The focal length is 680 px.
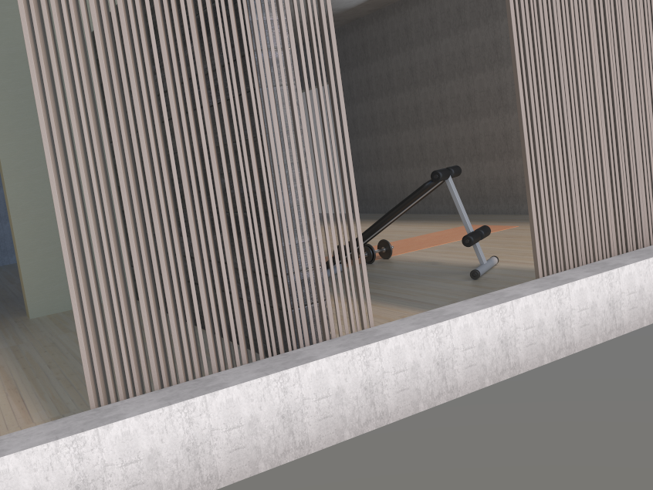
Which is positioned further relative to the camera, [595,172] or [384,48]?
[384,48]

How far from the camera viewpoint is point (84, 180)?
2.14 m

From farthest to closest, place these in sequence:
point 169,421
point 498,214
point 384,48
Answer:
1. point 384,48
2. point 498,214
3. point 169,421

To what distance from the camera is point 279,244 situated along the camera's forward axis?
2.50 metres

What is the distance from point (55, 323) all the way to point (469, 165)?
5.06 meters

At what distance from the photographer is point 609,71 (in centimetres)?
338

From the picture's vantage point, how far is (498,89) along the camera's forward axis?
7.52 meters

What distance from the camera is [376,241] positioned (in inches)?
279

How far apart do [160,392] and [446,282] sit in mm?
2705

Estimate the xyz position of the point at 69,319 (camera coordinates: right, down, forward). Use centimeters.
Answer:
(-194, 56, 514)

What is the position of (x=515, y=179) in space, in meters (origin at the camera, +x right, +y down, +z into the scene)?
(2.09, -0.72, 7.55)

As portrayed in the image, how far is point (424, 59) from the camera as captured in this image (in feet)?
27.8

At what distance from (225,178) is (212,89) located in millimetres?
308

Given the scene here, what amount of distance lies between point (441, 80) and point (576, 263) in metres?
5.40

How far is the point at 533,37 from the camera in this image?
3100 mm

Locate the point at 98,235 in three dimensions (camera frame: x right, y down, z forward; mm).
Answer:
(-734, -30, 2194)

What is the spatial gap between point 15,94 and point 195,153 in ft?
11.8

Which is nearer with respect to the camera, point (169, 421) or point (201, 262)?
point (169, 421)

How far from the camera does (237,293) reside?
8.02 ft

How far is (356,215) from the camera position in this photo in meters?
2.66

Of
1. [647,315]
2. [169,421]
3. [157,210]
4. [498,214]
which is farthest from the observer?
[498,214]

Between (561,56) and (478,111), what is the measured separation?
4.73 metres

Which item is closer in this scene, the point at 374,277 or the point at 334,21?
the point at 374,277
